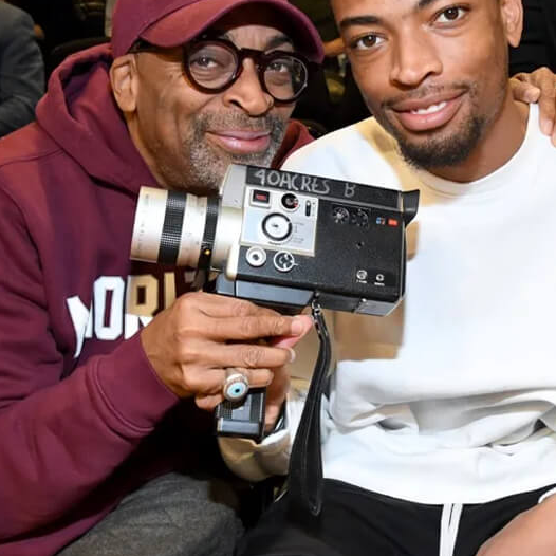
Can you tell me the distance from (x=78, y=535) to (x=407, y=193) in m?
0.65

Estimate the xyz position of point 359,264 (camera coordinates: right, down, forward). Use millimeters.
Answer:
(87, -14, 1179)

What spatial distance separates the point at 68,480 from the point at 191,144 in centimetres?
49

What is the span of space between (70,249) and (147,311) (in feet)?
0.47

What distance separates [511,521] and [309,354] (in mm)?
366

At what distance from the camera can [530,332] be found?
1.39 m

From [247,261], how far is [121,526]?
1.69 ft

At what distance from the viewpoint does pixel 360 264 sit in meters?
1.18

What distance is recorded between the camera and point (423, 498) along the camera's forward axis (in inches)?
55.0

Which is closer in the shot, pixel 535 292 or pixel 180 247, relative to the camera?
pixel 180 247

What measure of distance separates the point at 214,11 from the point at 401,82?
11.8 inches

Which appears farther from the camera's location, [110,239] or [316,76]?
[316,76]

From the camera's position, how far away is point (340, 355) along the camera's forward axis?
4.84 ft

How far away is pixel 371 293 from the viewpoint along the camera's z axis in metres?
1.18

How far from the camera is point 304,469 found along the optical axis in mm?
1258

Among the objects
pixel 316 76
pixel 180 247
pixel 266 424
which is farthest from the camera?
pixel 316 76

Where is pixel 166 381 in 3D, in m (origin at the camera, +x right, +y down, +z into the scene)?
(-0.13, 0.12, 1.25)

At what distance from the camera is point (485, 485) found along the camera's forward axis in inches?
55.0

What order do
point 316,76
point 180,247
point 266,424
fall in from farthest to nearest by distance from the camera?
point 316,76 > point 266,424 > point 180,247

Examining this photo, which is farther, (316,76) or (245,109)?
(316,76)

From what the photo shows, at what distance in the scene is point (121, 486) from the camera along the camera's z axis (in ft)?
4.98

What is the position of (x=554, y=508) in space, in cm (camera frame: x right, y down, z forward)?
(31, 26, 126)

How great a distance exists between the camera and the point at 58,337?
1.49 meters
